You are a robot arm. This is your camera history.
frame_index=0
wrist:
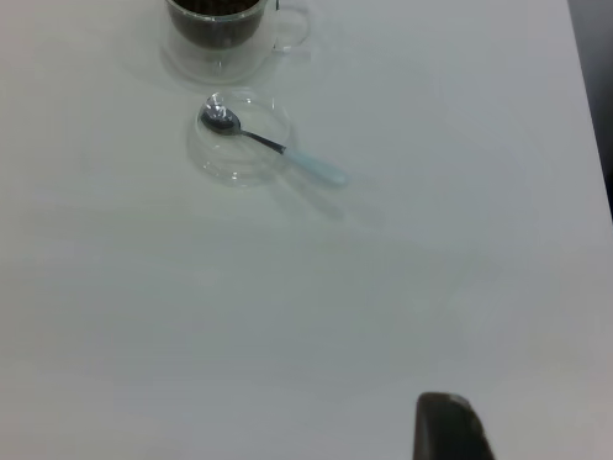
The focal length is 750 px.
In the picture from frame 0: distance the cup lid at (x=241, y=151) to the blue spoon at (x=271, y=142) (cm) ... 2.6
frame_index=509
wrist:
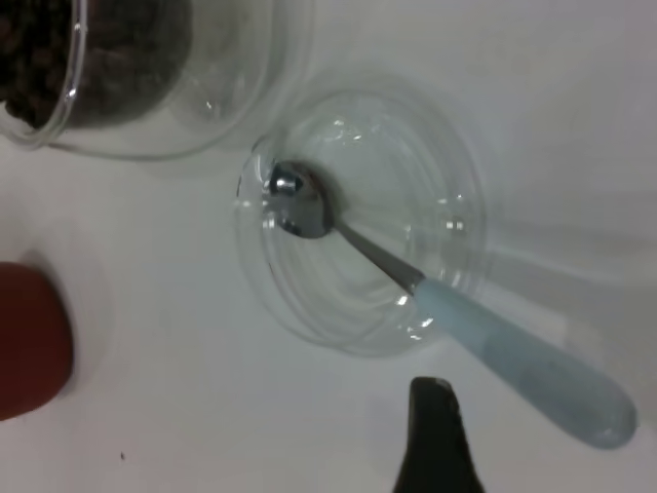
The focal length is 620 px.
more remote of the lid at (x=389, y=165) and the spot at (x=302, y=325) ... spot at (x=302, y=325)
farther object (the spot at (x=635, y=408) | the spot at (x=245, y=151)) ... spot at (x=245, y=151)
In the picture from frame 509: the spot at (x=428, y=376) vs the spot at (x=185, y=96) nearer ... spot at (x=428, y=376)
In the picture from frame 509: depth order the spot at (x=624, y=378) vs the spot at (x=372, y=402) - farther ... spot at (x=372, y=402)
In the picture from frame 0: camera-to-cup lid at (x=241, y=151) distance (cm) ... 58.2
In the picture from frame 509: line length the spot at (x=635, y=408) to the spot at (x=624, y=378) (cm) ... 0.8
